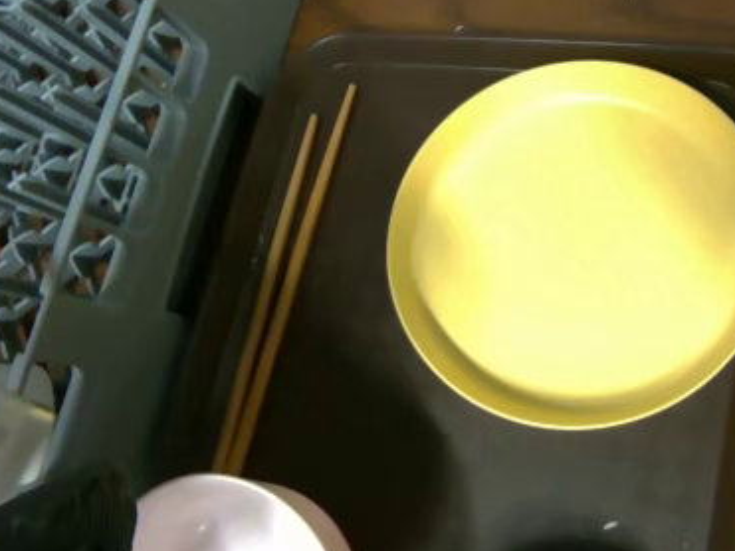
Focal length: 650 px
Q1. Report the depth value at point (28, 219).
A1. 0.463m.

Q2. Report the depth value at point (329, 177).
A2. 0.387m.

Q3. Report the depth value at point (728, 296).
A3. 0.277m.

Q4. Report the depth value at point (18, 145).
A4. 0.493m.

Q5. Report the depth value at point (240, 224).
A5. 0.401m.

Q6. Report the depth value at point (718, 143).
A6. 0.291m.

